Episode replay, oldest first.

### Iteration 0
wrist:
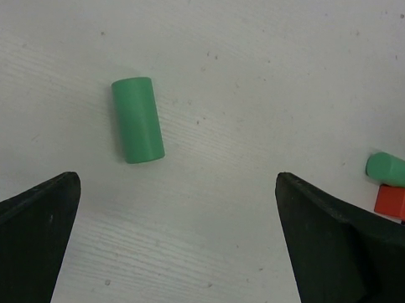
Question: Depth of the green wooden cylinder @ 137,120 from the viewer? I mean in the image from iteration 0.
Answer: approximately 22.8 cm

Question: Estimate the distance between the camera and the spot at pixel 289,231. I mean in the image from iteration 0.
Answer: approximately 13.4 cm


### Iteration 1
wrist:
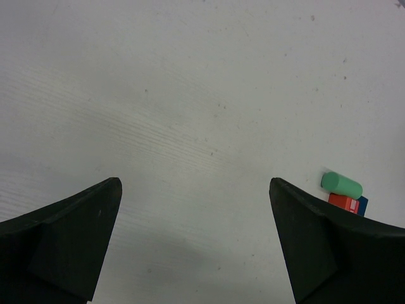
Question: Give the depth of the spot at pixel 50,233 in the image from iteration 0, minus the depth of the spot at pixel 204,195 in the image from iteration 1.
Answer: -17.0 cm

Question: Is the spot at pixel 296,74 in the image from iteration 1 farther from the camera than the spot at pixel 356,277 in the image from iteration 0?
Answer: yes

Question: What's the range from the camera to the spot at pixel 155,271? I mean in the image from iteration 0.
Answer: approximately 26.6 cm

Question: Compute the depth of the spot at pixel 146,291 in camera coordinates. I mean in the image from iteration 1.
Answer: approximately 25.6 cm

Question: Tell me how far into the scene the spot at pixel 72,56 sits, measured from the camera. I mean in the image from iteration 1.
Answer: approximately 22.7 cm

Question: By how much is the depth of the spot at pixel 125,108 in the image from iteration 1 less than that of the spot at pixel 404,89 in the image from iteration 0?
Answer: 12.2 cm

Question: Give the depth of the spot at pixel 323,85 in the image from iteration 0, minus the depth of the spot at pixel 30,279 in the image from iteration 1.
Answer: 24.9 cm

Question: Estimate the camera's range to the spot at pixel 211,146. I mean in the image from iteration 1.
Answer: approximately 29.2 cm

